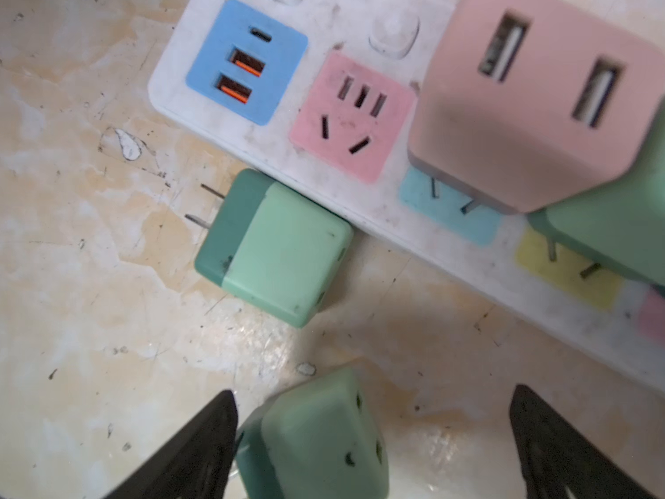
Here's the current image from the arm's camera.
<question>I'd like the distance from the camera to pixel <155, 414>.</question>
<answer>Somewhere near 14.4 cm.</answer>
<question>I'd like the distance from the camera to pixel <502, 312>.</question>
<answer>Maybe 11.7 cm.</answer>
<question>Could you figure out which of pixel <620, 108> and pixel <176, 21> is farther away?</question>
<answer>Looks like pixel <176, 21>.</answer>
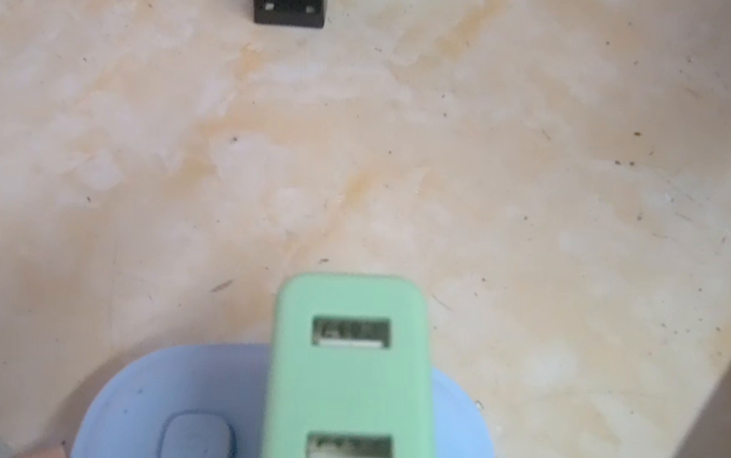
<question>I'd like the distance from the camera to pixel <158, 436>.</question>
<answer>Somewhere near 12.0 cm.</answer>
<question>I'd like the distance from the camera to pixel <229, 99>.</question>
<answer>Maybe 21.9 cm.</answer>
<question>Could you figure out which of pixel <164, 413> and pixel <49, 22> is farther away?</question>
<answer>Looks like pixel <49, 22>.</answer>
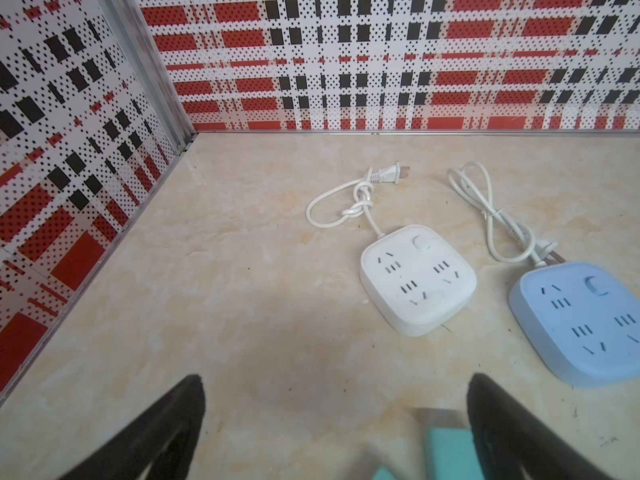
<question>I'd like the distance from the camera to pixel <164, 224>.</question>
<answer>Somewhere near 38.8 cm.</answer>
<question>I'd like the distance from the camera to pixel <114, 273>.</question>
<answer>Maybe 34.2 cm.</answer>
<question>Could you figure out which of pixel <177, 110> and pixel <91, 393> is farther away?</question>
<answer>Looks like pixel <177, 110>.</answer>
